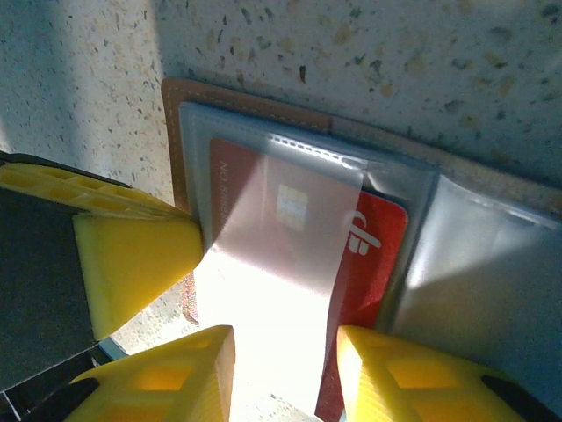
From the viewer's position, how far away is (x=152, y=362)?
0.070m

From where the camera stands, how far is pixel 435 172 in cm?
6.5

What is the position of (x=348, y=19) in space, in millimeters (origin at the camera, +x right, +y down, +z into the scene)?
(13, -38, 67)

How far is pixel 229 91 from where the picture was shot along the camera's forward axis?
0.305 feet

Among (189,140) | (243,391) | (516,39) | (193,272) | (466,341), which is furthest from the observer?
(243,391)

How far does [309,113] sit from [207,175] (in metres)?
0.041

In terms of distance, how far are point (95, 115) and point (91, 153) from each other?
2.6 cm

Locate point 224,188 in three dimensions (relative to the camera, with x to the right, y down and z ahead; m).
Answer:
(-0.017, -0.008, 0.103)

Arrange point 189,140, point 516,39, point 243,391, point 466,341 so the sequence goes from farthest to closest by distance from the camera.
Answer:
point 243,391 > point 189,140 > point 466,341 > point 516,39

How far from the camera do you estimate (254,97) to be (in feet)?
0.292

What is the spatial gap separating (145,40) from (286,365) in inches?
4.75

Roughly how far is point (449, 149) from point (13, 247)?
98 mm

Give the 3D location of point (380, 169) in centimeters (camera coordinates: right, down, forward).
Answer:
(2.0, -0.9, 7.0)

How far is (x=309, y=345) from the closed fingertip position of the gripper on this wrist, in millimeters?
20

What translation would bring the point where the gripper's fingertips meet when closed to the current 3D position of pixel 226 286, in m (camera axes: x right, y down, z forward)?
(-0.022, -0.008, 0.033)

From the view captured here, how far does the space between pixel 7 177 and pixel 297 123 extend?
3.18 inches

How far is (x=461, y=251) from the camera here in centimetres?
6.7

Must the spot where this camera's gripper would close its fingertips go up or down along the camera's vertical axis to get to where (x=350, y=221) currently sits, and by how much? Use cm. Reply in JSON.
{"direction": "up", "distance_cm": 3.3}

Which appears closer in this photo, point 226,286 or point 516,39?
point 516,39

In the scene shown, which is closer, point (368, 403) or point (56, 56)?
point (368, 403)

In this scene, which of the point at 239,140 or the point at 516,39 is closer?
the point at 516,39

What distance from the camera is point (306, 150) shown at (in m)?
0.080

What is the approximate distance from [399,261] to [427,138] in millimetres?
27

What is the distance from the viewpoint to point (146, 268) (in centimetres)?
9.8

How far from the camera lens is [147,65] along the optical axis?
0.113 meters

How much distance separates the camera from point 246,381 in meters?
0.160

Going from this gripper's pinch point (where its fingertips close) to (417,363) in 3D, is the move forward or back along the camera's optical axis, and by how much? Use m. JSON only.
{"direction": "back", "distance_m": 0.023}
